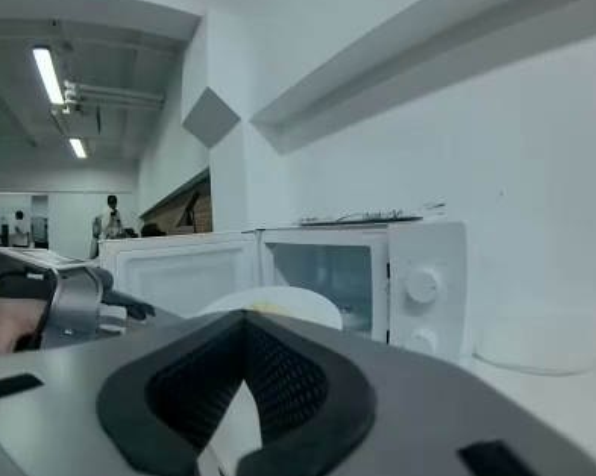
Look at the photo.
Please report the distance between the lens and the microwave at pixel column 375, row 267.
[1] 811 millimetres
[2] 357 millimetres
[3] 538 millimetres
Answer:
2
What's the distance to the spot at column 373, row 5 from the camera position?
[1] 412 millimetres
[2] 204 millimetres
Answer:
1
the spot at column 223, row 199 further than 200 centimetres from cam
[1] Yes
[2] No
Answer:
2
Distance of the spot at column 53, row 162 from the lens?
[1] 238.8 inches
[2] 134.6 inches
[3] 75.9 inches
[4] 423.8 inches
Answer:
2
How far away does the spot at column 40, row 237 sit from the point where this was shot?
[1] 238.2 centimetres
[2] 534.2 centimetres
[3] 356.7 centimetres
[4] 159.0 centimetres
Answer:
3
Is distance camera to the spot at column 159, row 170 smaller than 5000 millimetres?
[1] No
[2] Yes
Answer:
2
